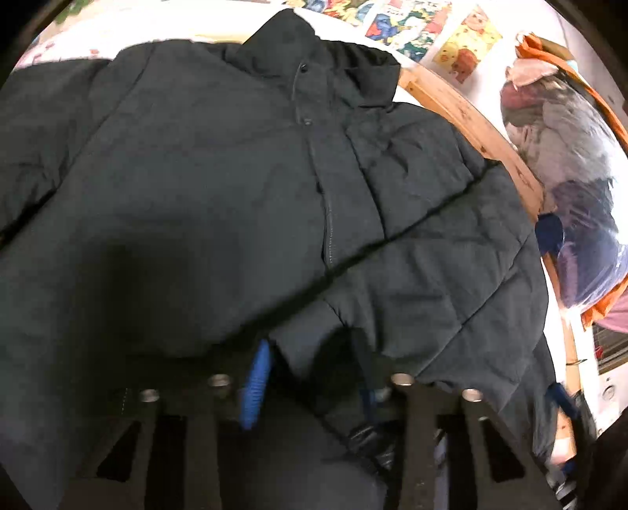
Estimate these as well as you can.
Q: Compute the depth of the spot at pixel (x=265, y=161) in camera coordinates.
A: 15.9 cm
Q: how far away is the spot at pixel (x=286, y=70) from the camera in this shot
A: 20.8 cm
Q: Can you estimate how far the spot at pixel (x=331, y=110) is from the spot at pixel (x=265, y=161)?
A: 15.7 cm
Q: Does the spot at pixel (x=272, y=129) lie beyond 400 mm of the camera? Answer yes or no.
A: no
